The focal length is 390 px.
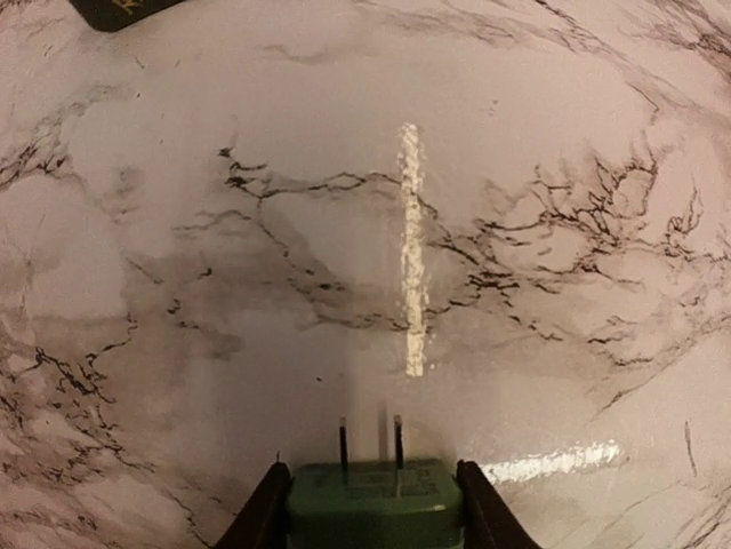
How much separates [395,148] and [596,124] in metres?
0.073

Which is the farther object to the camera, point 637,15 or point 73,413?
point 637,15

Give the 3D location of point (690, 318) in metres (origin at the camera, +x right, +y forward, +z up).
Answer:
(0.115, 0.107, -0.013)

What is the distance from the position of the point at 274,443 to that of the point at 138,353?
0.047 meters

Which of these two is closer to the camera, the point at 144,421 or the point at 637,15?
the point at 144,421

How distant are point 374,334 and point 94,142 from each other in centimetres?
11.2

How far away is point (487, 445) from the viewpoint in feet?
0.330

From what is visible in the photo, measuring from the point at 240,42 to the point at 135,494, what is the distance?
149mm

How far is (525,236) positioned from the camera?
0.346ft

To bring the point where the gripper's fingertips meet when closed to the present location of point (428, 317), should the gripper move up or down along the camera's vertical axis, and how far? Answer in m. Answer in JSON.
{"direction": "up", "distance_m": 0.044}

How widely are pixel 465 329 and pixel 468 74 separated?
0.260 feet

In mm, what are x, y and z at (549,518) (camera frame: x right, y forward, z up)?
(57, 100, -76)

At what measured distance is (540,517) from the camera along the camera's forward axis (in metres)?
0.099

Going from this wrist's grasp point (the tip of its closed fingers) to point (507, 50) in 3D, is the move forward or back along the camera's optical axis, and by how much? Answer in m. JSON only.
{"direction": "forward", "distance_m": 0.017}

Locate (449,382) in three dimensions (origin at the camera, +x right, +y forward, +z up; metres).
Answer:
(0.021, 0.101, -0.027)

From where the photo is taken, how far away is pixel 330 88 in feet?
0.347

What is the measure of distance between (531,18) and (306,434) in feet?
0.522

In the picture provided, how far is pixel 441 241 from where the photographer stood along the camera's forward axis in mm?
104

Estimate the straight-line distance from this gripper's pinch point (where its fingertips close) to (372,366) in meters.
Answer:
0.032

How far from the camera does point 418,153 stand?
0.346ft

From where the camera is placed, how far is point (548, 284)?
4.13 inches

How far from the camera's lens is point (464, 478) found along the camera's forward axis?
0.083 metres

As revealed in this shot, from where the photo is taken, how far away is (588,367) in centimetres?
10.4

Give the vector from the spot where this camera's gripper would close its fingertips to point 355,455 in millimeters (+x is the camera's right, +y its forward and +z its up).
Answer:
(-6, 6, 6)
